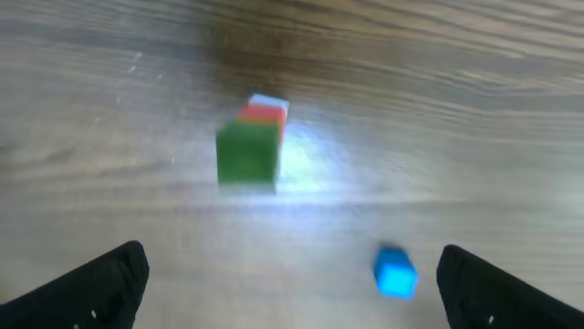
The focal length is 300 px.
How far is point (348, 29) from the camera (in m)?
0.204
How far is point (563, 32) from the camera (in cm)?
20.2
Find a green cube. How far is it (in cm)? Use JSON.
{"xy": [246, 153], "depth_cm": 13.0}
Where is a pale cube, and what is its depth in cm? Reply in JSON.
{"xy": [270, 99], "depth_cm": 21.9}
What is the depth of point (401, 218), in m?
0.253
